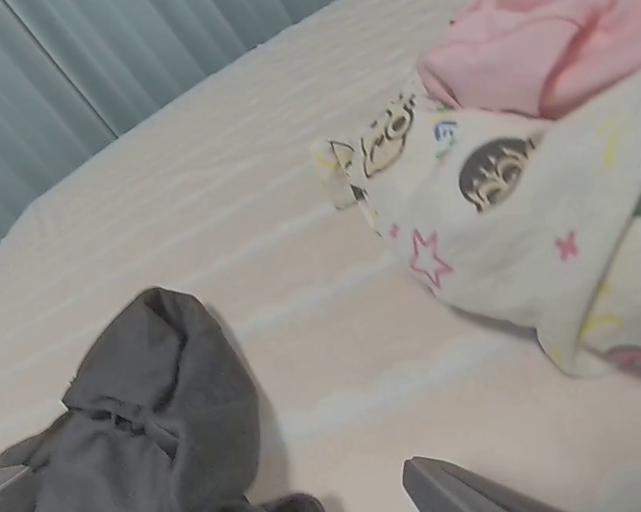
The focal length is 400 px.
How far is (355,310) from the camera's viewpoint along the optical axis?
0.210 metres

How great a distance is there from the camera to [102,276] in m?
0.387

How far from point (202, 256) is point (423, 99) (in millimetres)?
207

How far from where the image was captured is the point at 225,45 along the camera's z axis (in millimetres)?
1304

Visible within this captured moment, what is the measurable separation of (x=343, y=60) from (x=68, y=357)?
50.4 cm

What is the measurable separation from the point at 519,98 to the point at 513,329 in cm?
9.1

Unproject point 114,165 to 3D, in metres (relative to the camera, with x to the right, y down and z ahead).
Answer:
(-0.446, -0.207, 0.800)

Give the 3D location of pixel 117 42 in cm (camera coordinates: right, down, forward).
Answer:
(-67.5, -77.5, 120.1)

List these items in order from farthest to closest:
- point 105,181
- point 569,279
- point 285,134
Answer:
point 105,181 → point 285,134 → point 569,279

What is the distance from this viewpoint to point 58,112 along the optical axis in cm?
127.4

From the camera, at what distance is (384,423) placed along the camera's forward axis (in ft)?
0.519

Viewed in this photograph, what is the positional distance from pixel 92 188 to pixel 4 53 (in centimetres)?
95.5

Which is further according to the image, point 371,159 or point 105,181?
point 105,181

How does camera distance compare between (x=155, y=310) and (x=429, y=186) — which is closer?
(x=429, y=186)

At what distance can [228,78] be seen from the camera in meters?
0.885

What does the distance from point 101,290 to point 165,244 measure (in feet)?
0.274

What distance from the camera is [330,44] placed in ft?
2.097

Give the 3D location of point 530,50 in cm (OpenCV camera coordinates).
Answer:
(8.5, -7.8, 14.6)

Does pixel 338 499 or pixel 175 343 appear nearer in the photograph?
pixel 338 499

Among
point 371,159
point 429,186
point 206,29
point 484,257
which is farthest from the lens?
point 206,29

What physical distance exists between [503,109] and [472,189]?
0.046m

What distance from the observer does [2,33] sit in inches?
41.27

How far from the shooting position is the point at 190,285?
0.295 metres
